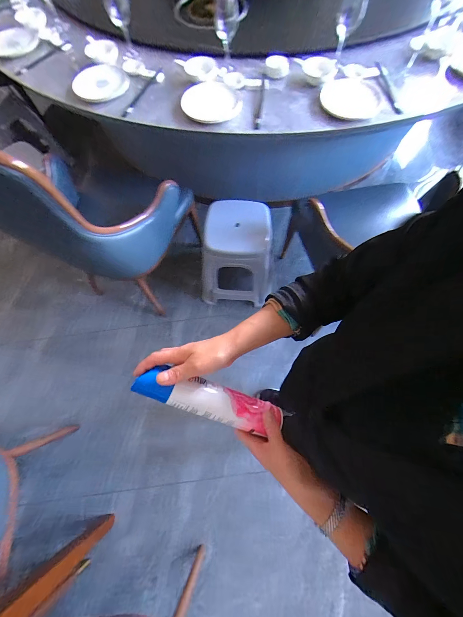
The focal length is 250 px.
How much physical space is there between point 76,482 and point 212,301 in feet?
3.559

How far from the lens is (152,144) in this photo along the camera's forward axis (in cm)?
101.4

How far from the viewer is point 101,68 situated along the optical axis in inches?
34.30

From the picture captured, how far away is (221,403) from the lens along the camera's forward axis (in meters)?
0.372

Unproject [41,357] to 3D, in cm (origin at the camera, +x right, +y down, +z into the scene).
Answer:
(-105.3, 27.1, 136.5)

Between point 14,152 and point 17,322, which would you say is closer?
point 14,152

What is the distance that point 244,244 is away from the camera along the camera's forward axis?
113.6cm

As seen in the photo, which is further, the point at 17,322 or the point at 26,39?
the point at 17,322

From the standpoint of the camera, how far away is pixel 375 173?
5.889ft

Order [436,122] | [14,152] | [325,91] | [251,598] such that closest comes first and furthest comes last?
1. [325,91]
2. [251,598]
3. [14,152]
4. [436,122]

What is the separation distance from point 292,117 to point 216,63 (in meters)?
0.349

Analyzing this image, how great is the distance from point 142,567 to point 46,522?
47.3 centimetres

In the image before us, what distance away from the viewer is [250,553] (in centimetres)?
107.1

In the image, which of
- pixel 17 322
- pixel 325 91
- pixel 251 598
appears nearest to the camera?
pixel 325 91

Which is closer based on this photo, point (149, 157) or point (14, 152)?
point (149, 157)

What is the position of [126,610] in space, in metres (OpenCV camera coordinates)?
(-0.420, 1.211, 0.989)

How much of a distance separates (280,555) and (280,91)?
1.876 metres

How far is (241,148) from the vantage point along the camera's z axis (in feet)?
3.217

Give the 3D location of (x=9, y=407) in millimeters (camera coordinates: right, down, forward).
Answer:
(-1157, 517, 1286)

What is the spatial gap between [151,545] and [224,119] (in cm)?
175.5

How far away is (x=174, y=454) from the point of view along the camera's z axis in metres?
1.193

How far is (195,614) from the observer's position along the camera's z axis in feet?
3.259

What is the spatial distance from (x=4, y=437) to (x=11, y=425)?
0.180 ft
